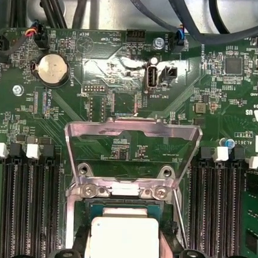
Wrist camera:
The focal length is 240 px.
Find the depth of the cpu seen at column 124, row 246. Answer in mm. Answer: About 148 mm.
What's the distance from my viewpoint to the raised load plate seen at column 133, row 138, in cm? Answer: 16.3 cm from the camera.
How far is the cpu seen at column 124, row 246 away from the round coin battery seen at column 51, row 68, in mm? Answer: Looks like 124 mm.
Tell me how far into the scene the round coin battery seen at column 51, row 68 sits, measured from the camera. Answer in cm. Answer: That's 15.6 cm.
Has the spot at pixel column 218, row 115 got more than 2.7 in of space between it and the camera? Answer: Yes
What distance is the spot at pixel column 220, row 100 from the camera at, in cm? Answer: 16.9 cm from the camera.
